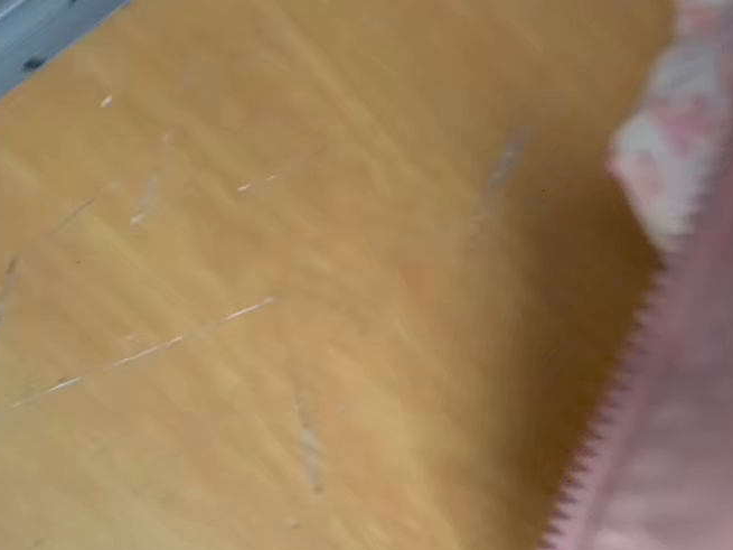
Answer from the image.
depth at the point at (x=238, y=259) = 0.216 m
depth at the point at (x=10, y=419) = 0.215 m
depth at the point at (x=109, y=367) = 0.215 m
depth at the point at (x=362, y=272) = 0.214 m
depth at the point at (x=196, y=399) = 0.212 m
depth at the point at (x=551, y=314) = 0.209 m
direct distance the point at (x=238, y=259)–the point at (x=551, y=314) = 0.085 m
